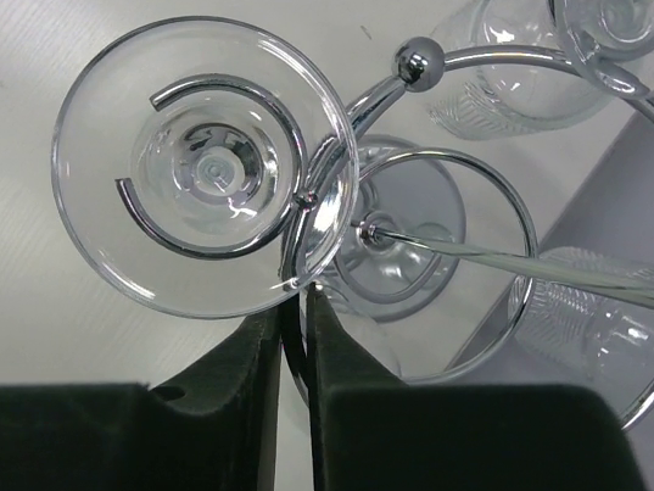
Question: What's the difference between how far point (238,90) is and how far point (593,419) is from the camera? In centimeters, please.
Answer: about 7.6cm

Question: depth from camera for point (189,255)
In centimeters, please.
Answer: about 11.4cm

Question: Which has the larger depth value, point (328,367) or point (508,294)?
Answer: point (508,294)

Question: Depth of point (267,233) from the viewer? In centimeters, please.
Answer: about 11.7cm

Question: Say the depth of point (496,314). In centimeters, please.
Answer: about 41.1cm

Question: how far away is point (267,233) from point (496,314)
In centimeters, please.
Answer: about 33.9cm

